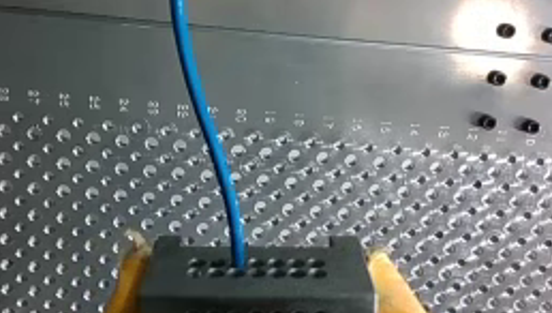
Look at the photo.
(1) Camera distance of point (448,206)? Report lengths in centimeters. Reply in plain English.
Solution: Approximately 46.5 cm.
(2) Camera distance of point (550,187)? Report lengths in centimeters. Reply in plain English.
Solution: Approximately 46.5 cm.
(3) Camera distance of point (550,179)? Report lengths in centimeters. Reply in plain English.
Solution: Approximately 46.5 cm.
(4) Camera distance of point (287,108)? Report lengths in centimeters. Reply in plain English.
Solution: Approximately 44.0 cm.
